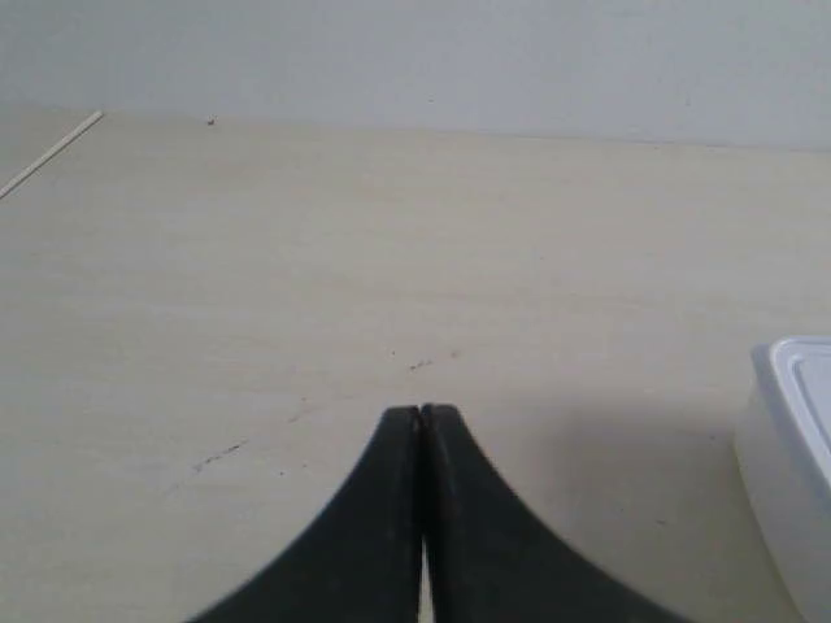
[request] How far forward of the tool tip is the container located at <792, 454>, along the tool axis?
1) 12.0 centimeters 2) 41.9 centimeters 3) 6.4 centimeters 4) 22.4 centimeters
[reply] 1
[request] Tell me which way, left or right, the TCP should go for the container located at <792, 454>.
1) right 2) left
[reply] 1
